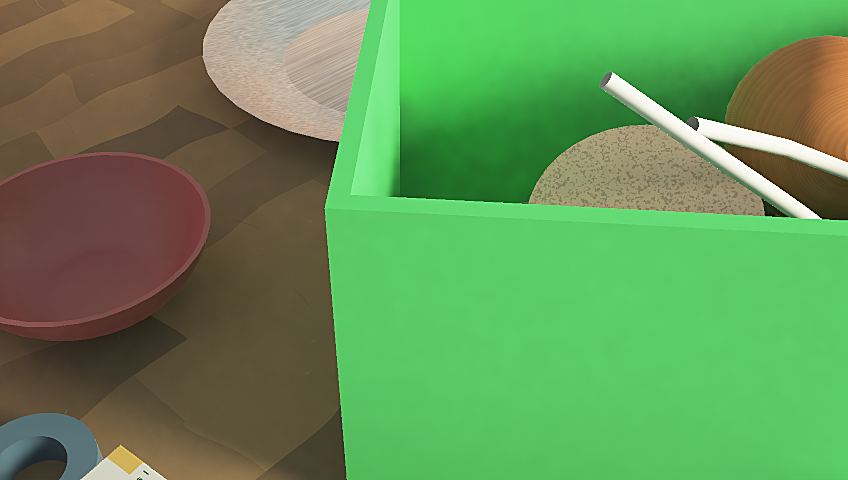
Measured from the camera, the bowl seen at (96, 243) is 49.9 cm away.
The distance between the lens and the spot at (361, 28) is 68.4 cm.
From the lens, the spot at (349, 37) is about 67.4 cm away.
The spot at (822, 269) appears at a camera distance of 27.6 cm.
